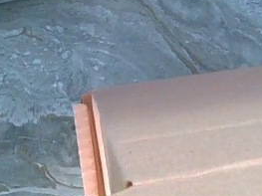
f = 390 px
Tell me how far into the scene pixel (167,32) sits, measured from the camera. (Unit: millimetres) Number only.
223
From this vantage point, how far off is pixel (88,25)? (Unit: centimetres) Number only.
22.0
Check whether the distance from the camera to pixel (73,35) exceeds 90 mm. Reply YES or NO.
YES
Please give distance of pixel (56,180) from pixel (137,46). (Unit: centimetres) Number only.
8.5
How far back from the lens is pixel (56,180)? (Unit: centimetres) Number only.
18.1
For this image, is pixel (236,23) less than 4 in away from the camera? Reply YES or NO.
NO
